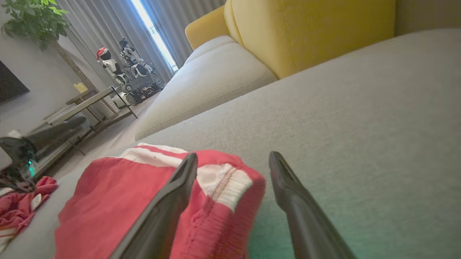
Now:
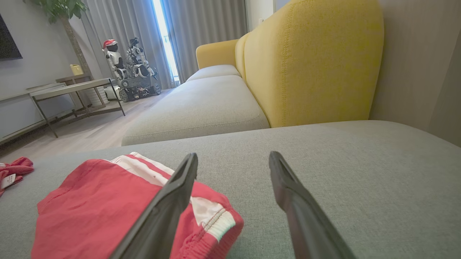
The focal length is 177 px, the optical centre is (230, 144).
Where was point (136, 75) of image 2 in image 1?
[136, 76]
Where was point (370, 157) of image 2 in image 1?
[412, 70]
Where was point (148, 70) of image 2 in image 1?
[145, 67]
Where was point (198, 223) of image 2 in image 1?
[206, 194]
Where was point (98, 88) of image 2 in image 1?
[105, 99]
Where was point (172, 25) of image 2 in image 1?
[154, 13]
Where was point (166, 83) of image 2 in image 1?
[167, 76]
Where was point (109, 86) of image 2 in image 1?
[115, 95]
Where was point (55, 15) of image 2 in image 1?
[43, 41]
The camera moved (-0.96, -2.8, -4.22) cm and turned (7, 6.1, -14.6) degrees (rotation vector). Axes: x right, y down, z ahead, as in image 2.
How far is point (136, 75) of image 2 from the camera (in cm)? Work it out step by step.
In image 1: (136, 76)
Lens distortion: small
Corrected for the turn = (136, 76) rotated by (-7, -6.1, 14.6) degrees = (134, 73)
Parallax in x = 134 − 136 = -2 px, too small to triangulate
Depth by eye ≈ 316.5 cm
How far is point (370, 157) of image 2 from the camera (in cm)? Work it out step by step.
In image 1: (412, 70)
Lens distortion: too large to triangulate
Depth by eye ≈ 27.9 cm
